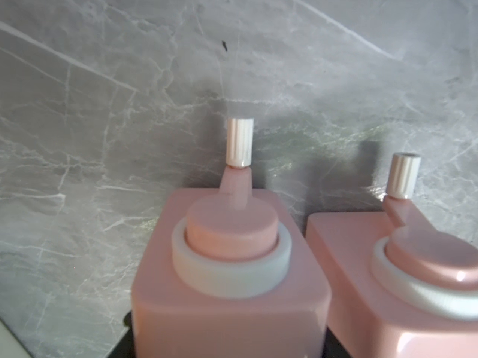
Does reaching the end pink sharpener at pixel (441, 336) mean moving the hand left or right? right
